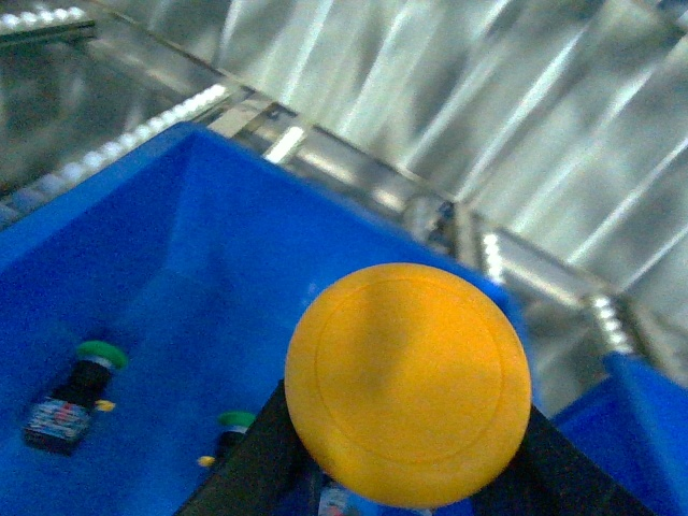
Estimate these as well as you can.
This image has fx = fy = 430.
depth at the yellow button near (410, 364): 2.7 inches.
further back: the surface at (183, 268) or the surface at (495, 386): The surface at (183, 268).
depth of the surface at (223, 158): 14.9 inches.
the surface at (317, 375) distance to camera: 2.7 inches.
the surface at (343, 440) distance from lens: 2.5 inches.
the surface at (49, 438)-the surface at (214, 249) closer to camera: The surface at (49, 438).
